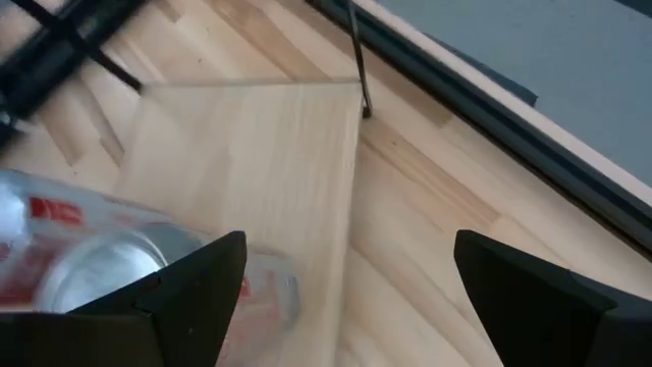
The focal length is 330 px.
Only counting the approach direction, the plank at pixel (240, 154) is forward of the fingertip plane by 14.7 cm.
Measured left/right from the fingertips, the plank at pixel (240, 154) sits 7.4 cm left.
